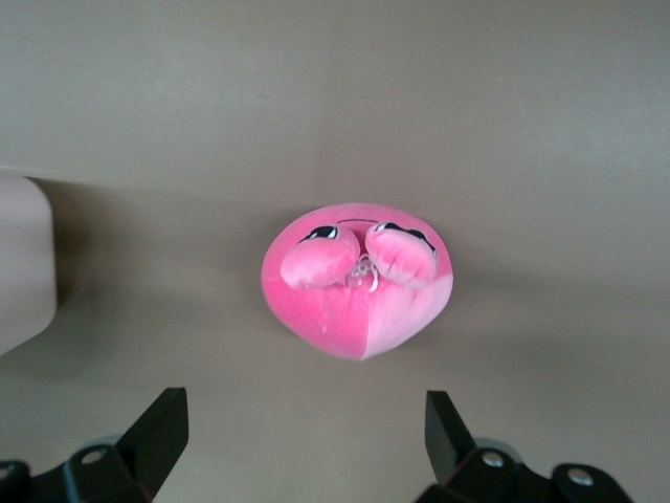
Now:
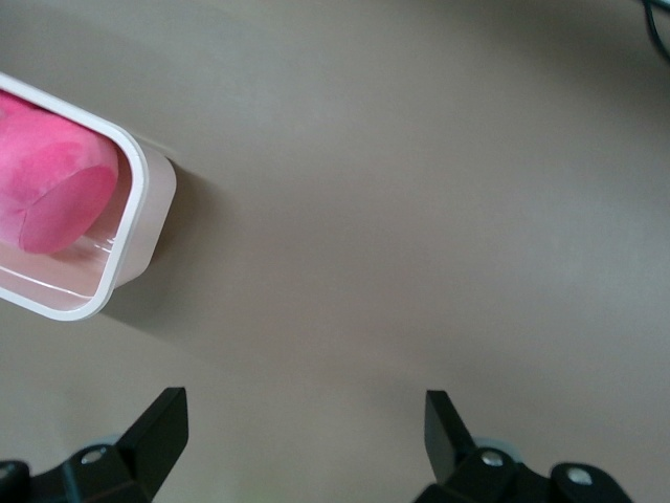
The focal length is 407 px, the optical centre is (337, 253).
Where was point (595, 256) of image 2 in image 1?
[578, 110]
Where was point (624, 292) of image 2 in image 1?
[633, 144]
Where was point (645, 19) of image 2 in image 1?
out of view
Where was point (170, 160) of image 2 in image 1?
[31, 179]
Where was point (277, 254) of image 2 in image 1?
[194, 244]
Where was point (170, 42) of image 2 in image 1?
out of view
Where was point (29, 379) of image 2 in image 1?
out of view
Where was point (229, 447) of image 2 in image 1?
[227, 480]
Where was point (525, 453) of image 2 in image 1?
[570, 384]
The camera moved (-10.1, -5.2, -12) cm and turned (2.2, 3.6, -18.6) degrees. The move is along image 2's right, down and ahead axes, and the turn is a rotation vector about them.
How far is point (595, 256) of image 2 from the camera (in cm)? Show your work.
Match in image 1: (578, 110)
Lens distortion: small
With the camera's turn undone = (578, 110) rotated by (-2.2, -3.6, 18.6) degrees = (572, 208)
Disparity in y = 208 - 256 = -48 px
Pixels from centre = 208 - 253 = -45 px
Depth = (focal length · move down - pixels from centre · move ahead) / disparity = (407 · (-5.2) - (-45) · (-12)) / (-48) = (-2116.4 - 540) / (-48) = -2656.4 / (-48) = 55.3 cm
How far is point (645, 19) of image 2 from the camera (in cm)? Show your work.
Match in image 1: out of view, so can't triangulate
Depth ≈ 51.0 cm
